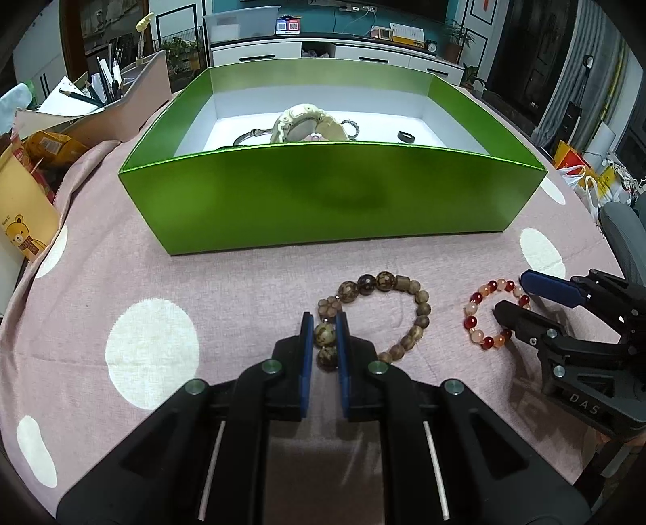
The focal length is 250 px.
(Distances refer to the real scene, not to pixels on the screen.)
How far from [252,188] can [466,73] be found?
8.927ft

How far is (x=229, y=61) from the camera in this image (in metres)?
1.175

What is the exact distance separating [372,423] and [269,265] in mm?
107

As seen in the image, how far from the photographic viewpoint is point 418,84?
241 millimetres

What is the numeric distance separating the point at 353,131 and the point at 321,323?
209mm

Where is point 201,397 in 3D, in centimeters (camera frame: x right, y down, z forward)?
(-3.7, 4.3, 6.0)

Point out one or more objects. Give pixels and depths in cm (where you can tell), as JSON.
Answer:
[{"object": "green box", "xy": [331, 194], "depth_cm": 12.4}, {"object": "wooden bead bracelet", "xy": [376, 319]}]

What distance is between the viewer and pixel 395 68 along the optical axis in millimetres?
224

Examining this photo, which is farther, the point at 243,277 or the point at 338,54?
the point at 338,54

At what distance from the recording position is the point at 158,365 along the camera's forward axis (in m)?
0.107

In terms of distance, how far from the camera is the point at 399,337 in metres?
0.128

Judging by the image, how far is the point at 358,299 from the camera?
0.459 feet

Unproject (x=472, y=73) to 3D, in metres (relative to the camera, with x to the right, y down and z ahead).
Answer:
(1.512, -1.840, 1.644)

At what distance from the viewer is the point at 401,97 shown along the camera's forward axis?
0.258 m

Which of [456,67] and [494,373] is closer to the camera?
[494,373]

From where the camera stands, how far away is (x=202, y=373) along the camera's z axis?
0.109 meters

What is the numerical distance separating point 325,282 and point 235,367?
0.231ft

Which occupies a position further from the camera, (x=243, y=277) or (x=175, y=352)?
(x=243, y=277)
